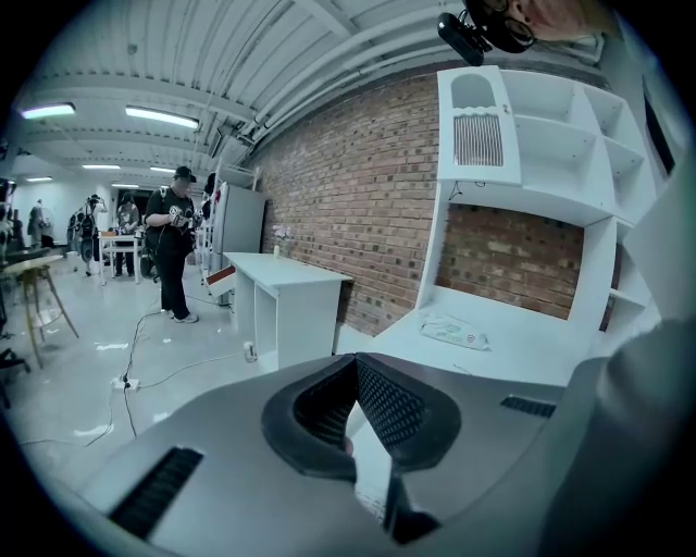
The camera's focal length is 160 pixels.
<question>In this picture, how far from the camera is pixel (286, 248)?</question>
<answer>Approximately 166.9 cm.</answer>
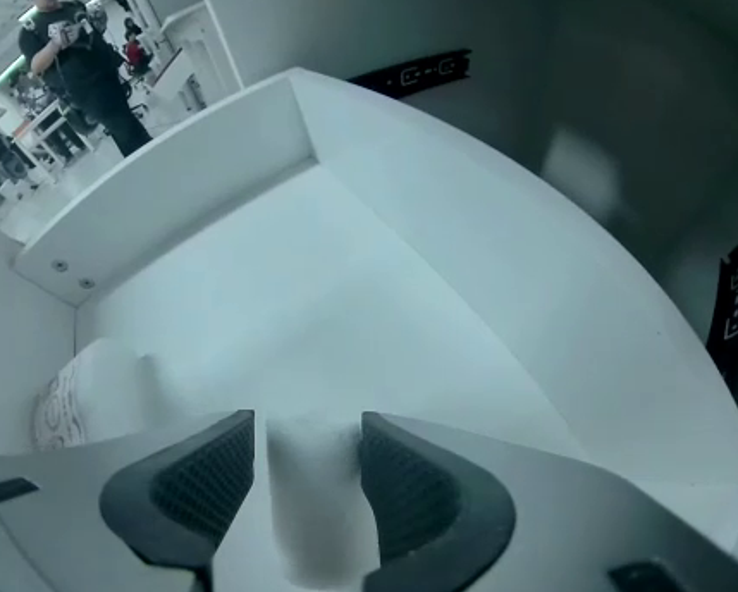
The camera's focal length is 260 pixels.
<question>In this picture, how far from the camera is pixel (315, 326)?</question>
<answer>Approximately 15.2 cm.</answer>
